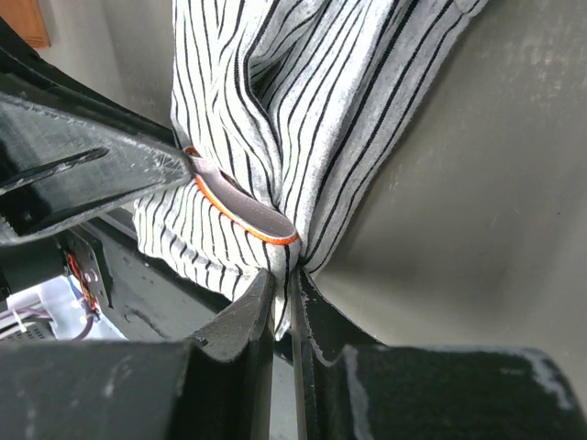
The picture puts the surface at 163,324 at a depth of 28.5 centimetres.
In camera coordinates, the surface at 362,169 has a depth of 11.3 centimetres.
The estimated depth of the surface at 115,152 from the camera is 14.8 centimetres.
The picture puts the surface at 279,14 at a depth of 10.3 centimetres.
From the viewpoint of this photo, the surface at 391,143 is 10.6 centimetres away.
Looking at the surface at 121,222 and the surface at 54,181, what sits nearer the lens is the surface at 54,181.
